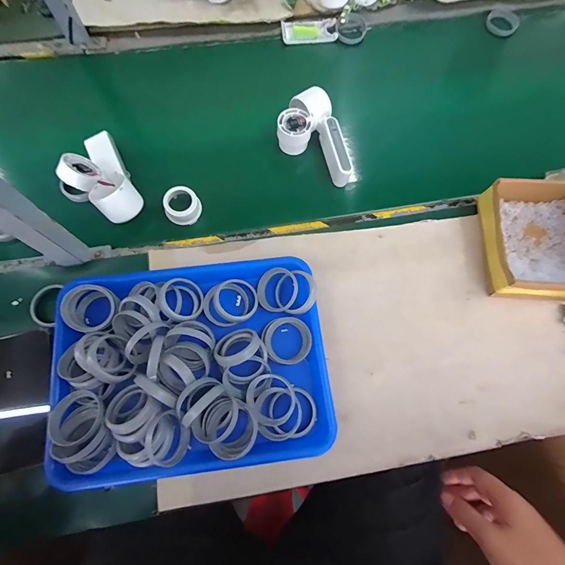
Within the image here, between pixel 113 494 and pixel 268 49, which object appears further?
pixel 268 49

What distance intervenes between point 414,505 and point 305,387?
0.723 feet

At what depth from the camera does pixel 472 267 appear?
48.9 cm

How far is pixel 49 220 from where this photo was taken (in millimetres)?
408

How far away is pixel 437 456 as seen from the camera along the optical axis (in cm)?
40.4

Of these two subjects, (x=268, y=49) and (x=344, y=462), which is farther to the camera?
(x=268, y=49)

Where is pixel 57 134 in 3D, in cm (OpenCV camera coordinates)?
(-51.7, -34.0, 74.9)

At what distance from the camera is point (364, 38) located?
0.66 meters

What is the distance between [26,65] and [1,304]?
1.598ft

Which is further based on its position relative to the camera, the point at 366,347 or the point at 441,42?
the point at 441,42

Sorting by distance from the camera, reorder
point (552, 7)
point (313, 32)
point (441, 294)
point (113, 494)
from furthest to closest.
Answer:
point (552, 7)
point (313, 32)
point (441, 294)
point (113, 494)

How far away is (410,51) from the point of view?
67.1 centimetres

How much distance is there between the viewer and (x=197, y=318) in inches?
16.96

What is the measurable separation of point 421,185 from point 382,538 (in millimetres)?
717

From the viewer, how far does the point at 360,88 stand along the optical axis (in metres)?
0.71

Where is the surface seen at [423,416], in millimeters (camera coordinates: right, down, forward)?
(182, 172, 421)

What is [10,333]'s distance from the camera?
438 mm

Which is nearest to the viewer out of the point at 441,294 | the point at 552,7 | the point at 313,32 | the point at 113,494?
the point at 113,494

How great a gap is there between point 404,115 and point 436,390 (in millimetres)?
608

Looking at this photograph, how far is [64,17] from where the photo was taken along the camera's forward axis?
0.56 metres

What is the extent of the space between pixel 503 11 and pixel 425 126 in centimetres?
25.7

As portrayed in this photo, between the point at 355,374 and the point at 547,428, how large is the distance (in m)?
0.25

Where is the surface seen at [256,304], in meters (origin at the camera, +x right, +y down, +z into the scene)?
(-0.035, 0.029, 0.442)
